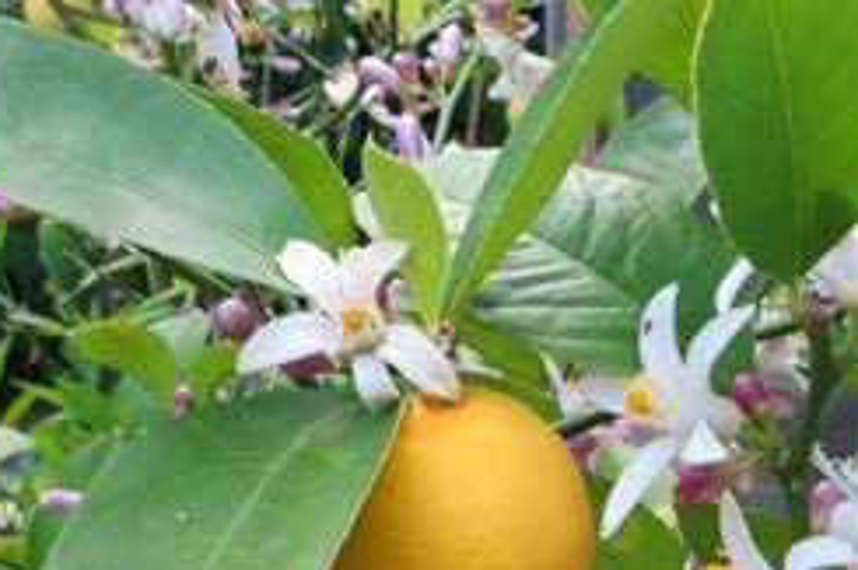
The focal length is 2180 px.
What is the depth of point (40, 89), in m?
0.429
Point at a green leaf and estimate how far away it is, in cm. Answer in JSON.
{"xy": [33, 131], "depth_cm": 42.5}
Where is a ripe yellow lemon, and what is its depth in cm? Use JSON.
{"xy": [467, 543], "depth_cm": 40.7}
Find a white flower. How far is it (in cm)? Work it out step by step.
Location: (670, 400)
Endpoints: (607, 536), (677, 288)
Apparent span = √((677 - 607)² + (536 - 288)²) = 258 px
Real span ≈ 5.1 cm
Depth = focal length × real span / apparent span = 2180 × 5.1 / 258 = 43.1 cm
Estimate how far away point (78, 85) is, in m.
0.431
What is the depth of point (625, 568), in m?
0.576
